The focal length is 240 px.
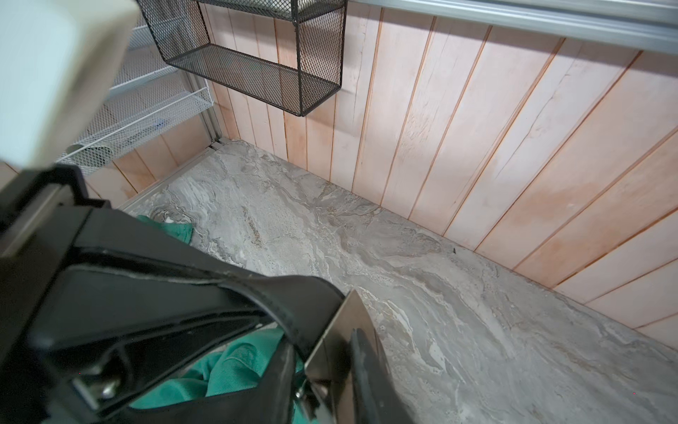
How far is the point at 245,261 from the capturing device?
1.571 feet

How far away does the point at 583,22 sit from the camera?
236mm

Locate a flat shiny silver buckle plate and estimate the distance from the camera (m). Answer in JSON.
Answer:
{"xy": [339, 339], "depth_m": 0.092}

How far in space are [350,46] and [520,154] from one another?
1.021 ft

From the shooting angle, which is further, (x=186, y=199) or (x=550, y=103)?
(x=186, y=199)

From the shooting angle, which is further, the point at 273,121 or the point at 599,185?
the point at 273,121

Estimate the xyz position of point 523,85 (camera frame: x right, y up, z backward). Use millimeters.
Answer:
(265, 153, -314)

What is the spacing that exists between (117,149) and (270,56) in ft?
1.186

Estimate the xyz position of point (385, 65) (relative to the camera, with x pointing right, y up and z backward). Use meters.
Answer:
(0.099, 0.221, -0.390)

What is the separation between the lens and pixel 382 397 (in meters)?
0.063

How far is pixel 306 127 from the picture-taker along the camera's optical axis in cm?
56.1

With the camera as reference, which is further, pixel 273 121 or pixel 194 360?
pixel 273 121

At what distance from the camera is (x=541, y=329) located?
39.7cm

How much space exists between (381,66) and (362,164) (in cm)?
19.3

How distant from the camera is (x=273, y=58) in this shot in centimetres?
47.8

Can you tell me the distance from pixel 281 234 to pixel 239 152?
317 millimetres

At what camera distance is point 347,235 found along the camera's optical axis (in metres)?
0.516

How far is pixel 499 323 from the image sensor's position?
0.403 meters
